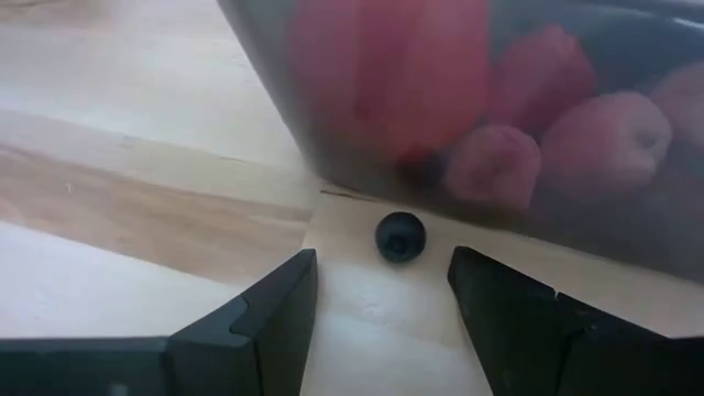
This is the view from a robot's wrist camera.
* **measured distance the spot at pixel column 171, row 307 to the small dark berry at column 400, row 235 (millimetres):** 71
* **distance from camera to the spot at pixel column 62, row 80 (millimetres):** 143
* **the small dark berry at column 400, row 235 camera distance (millimetres):** 106
* **the spot at pixel column 97, row 18 distance from viewpoint (millimetres):** 159
* **the spot at pixel column 177, row 284 or the spot at pixel column 161, row 39 farther away:** spot at pixel column 161, row 39
* **estimated 3D distance, the spot at pixel column 62, row 80 to the spot at pixel column 428, row 237 (millimetres):** 156
* **measured distance the spot at pixel column 177, row 284 to the spot at pixel column 161, row 39 (millimetres):** 109
* **depth to the spot at pixel column 428, row 237 (millimetres):** 110
